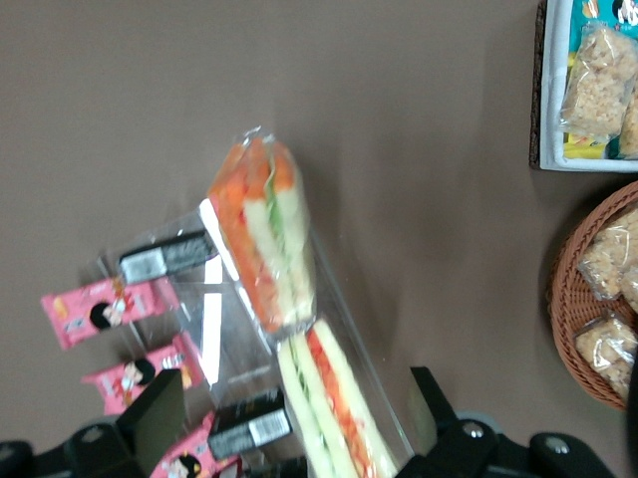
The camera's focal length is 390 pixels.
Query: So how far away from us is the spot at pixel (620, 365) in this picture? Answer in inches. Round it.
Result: The spot at pixel (620, 365) sits about 18 in away.
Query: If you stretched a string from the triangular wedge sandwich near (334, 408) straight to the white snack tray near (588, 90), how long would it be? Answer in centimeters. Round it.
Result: That's roughly 42 cm.
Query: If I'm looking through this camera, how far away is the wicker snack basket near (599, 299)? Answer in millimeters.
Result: That's 478 mm.
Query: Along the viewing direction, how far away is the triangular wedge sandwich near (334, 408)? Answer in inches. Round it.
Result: 11 in, roughly.
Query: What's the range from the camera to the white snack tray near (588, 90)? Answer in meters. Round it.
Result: About 0.41 m from the camera.
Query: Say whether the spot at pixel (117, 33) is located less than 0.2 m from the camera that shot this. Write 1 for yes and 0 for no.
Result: 0
